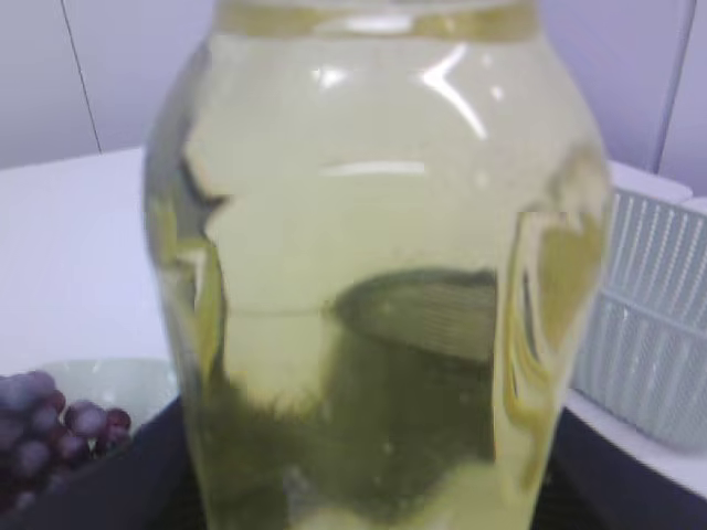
The real-world distance between the pale green plate near <123, 383> and the grape near <43, 425> is approximately 0.054 metres.
From the camera's viewpoint, the farther of the spot at pixel <2, 209> and the spot at pixel <111, 497> is the spot at pixel <2, 209>.
The distance from the camera to the pale green plate near <123, 383> is 0.335 metres.
Of the spot at pixel <132, 422> and the spot at pixel <679, 152>, the lower depth value goes to the spot at pixel <132, 422>.
The picture puts the grape near <43, 425> at a depth of 0.286 metres.
The depth of the spot at pixel <105, 20> is 0.810 metres.
Compared with the spot at pixel <693, 260>, the spot at pixel <99, 214> is farther from the lens by 0.234 metres.
